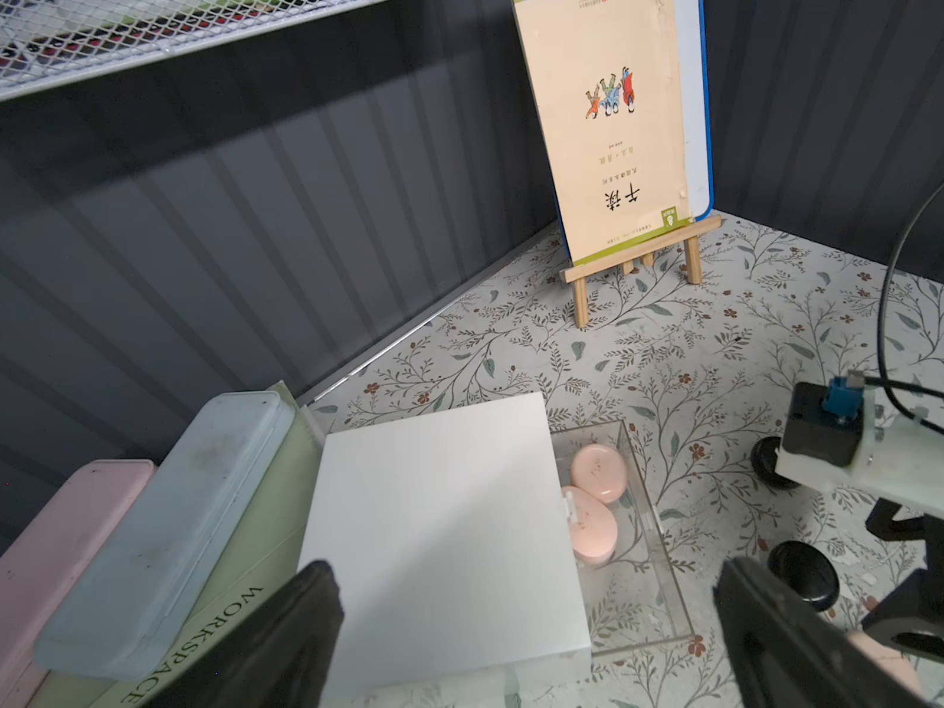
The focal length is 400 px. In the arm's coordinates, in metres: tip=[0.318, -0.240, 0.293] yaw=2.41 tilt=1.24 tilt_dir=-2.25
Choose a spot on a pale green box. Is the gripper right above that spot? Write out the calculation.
Pale green box: pixel (248, 551)
Spot straight below the gripper: (583, 704)
Offset right in the picture: about -0.241 m
Offset up in the picture: about 0.081 m
Picture right, in the arm's axes = (cos(yaw), sin(yaw)) = (cos(2.41), sin(2.41)) = (-0.744, 0.668)
Picture up, in the arm's axes = (-sin(yaw), cos(yaw)) = (-0.668, -0.744)
Move = offset right * picture right + offset up * picture up = -0.241 * (-0.744, 0.668) + 0.081 * (-0.668, -0.744) = (0.125, -0.221) m
Target = tip + move = (0.318, -0.240) + (0.125, -0.221) = (0.443, -0.461) m
Distance to move = sqrt(0.125^2 + (-0.221)^2) = 0.254 m
Lined up (within 0.02 m)? 0.254 >= 0.02, so no
